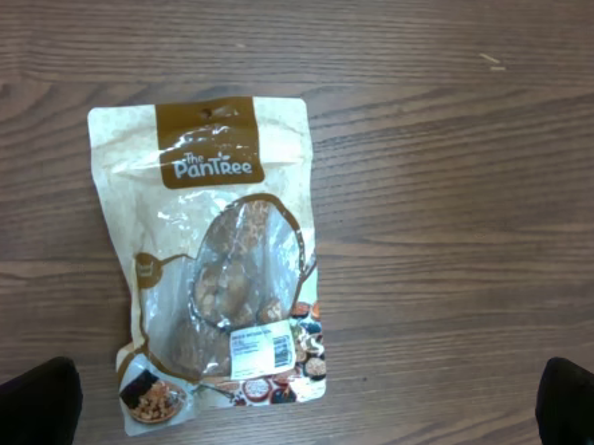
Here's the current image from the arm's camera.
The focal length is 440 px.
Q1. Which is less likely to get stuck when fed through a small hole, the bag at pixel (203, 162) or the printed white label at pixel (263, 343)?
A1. the printed white label

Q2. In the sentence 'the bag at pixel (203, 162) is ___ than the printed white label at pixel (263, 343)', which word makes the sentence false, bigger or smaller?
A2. smaller

